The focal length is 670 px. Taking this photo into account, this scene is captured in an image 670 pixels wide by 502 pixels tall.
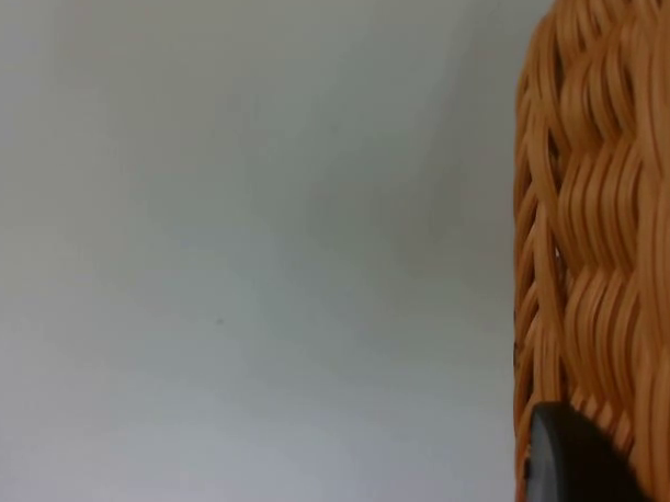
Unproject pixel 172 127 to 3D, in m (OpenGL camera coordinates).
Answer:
(-0.063, 0.048, -0.264)

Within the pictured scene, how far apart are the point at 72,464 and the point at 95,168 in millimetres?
107

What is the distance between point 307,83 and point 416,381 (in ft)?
0.460

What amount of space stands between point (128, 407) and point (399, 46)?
0.194 m

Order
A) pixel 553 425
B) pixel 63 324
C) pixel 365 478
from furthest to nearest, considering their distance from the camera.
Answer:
pixel 365 478 > pixel 63 324 > pixel 553 425

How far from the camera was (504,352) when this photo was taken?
32.5cm

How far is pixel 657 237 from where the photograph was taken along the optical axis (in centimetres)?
8.5

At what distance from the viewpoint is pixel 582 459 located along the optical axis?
3.59 inches

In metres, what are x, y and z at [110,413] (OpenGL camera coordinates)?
(-0.082, -0.060, -0.248)

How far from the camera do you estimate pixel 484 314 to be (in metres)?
0.321

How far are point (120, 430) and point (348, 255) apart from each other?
4.52 inches

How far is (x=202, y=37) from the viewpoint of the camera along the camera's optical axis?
0.271 m

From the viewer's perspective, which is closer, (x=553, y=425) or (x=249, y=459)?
(x=553, y=425)

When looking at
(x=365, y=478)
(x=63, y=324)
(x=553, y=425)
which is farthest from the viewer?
(x=365, y=478)

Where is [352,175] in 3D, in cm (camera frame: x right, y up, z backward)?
(0.8, 3.3, -29.6)

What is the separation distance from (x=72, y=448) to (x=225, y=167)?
0.392ft

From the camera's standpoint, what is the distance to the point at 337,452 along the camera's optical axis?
11.22 inches

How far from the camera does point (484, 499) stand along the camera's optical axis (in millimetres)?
315

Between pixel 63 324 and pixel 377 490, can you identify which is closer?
pixel 63 324

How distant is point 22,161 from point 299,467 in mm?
158

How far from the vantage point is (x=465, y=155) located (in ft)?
1.058

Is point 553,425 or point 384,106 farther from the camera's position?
point 384,106

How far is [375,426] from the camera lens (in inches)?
11.54
